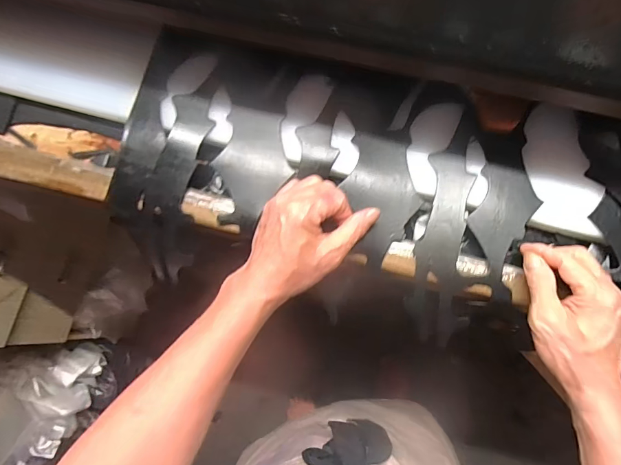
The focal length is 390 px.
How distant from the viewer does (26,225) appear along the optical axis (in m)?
0.859

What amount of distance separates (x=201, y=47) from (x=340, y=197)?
0.816ft

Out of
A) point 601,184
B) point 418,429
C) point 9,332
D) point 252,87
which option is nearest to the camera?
point 601,184

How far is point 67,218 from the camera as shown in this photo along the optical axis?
96.3 centimetres

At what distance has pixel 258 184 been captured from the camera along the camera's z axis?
1.359 feet

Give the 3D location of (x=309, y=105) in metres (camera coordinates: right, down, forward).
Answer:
(0.001, -0.138, 0.427)

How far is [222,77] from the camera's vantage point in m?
0.445

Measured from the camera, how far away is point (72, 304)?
1100 mm

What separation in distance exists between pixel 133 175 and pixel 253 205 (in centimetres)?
13.0

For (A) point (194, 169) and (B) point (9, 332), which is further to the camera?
(B) point (9, 332)

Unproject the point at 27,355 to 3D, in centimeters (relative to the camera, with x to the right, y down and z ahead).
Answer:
(-74.3, 32.8, 116.0)

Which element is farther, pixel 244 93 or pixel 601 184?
pixel 244 93

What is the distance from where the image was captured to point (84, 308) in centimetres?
113.8

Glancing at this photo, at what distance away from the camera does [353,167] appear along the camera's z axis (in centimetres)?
39.9

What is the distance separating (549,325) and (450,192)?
5.96 inches

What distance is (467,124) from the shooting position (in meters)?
0.395

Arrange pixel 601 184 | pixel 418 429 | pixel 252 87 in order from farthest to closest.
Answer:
pixel 418 429 > pixel 252 87 > pixel 601 184

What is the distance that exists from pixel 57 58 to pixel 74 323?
0.760 meters

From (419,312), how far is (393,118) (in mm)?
204

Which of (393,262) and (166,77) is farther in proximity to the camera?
(166,77)

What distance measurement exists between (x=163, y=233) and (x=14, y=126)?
0.231 m

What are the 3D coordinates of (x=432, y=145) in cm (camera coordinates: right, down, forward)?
(12.9, -9.2, 39.7)

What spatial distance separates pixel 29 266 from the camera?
0.920 metres
